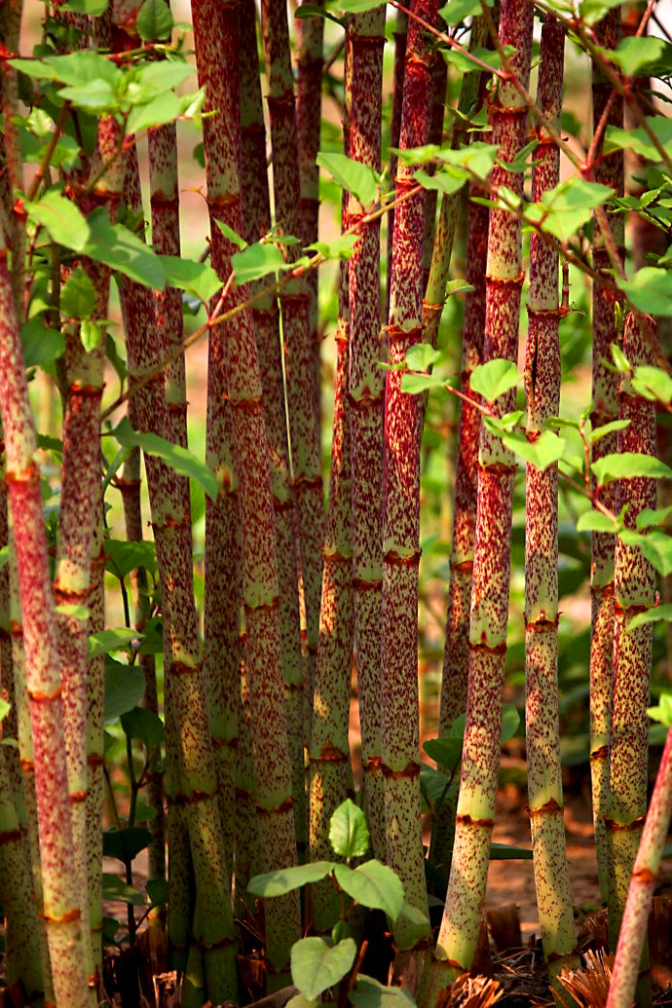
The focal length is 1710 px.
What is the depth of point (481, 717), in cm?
126.7
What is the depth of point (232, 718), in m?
1.436
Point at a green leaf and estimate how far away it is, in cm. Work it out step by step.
Position in the image: (169, 456)
Edges: (117, 427), (219, 485)
Size in the image = √((219 - 117)² + (485 - 427)²) = 117 px
Actual size ≈ 7.5 cm
Distance from the camera = focal length × actual size / size in the image = 1710 × 7.5 / 117 = 109.6 cm
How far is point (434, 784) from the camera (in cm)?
146.5
